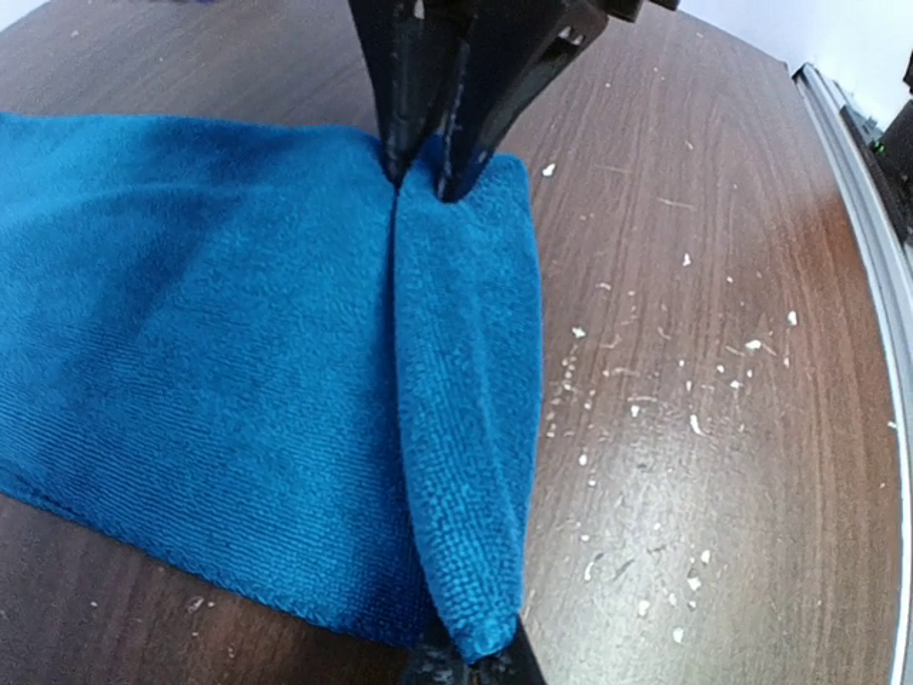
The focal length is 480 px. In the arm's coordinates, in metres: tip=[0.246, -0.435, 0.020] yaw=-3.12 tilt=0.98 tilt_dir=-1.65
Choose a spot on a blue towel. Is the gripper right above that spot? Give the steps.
Blue towel: at (271, 367)
Spot straight below the gripper: (467, 607)
Error right in the image ~ -0.051 m
Error up in the image ~ 0.052 m
Image right, in the arm's axes = (cos(yaw), sin(yaw)) = (cos(-3.12), sin(-3.12)) = (-1.000, -0.022)
Image up, in the arm's axes = (-sin(yaw), cos(yaw)) = (0.022, -1.000)
Move = error right * image right + error up * image up = -0.051 * (-1.000, -0.022) + 0.052 * (0.022, -1.000) = (0.052, -0.051) m
Goal = tip + move = (0.246, -0.435) + (0.052, -0.051) = (0.298, -0.486) m
Distance to move = sqrt(0.052**2 + (-0.051)**2) = 0.073 m
Lined up (within 0.02 m)? 0.073 >= 0.02, so no
